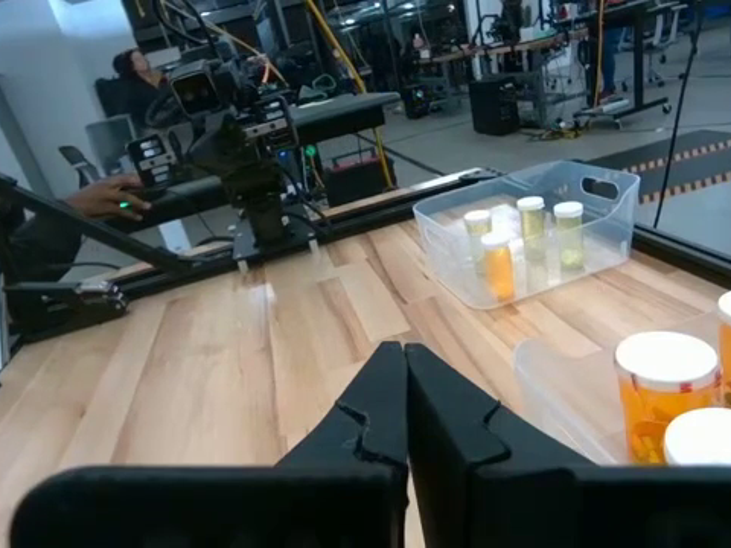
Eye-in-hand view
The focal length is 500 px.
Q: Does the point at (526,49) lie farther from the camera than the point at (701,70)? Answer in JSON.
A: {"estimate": false}
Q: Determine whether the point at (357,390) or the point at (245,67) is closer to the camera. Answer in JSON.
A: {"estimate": "point at (357,390)"}
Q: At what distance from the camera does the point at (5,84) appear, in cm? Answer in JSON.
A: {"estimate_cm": 430}
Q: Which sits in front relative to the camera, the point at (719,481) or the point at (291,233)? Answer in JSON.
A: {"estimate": "point at (719,481)"}
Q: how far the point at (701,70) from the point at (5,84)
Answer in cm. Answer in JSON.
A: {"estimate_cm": 682}
